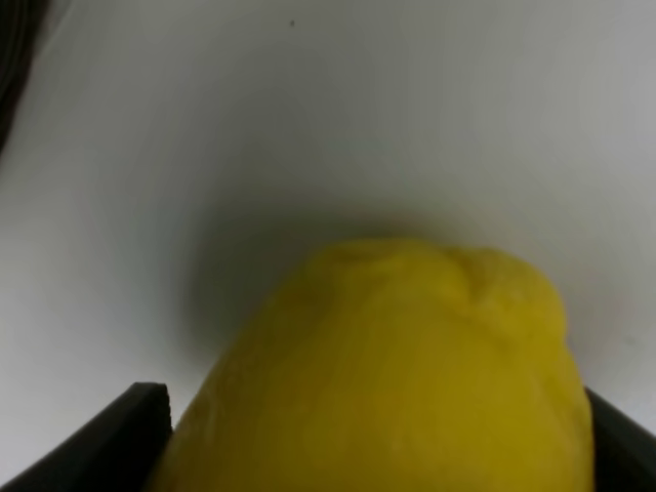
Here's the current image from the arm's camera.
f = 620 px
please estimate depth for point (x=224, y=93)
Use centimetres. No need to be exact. 12 centimetres
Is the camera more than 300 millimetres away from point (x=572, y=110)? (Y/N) N
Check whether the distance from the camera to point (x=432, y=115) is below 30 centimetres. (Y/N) Y
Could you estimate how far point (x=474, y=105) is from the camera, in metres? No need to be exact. 0.12 metres
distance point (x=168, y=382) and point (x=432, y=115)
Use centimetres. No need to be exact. 9 centimetres
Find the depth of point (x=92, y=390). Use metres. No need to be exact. 0.16 metres
